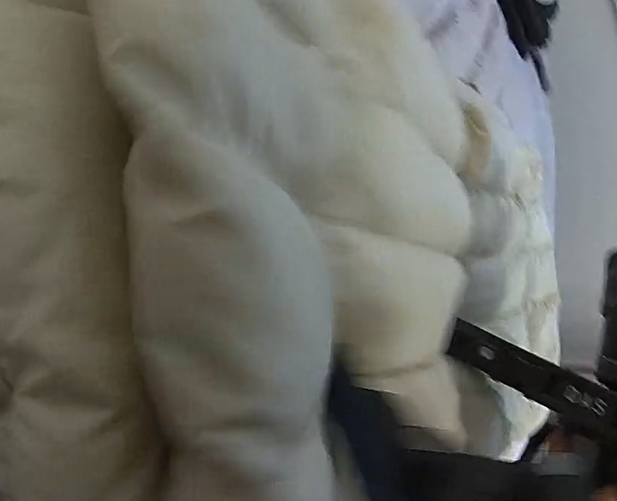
### Depth to the surface at 529,18, please. (Unit: centimeters) Number only.
62.3

### Can you measure the surface at 4,211 to the surface at 165,281, in centimeters? Number only.
3.0

### distance from the surface at 97,283 to the surface at 200,429, in centimeters? Number only.
2.8

### Checking: how far is the surface at 577,189 from my camera right now, in centimeters? Number only.
110.7

### Find the depth of the surface at 97,283. (Unit: centimeters) Number only.
6.6

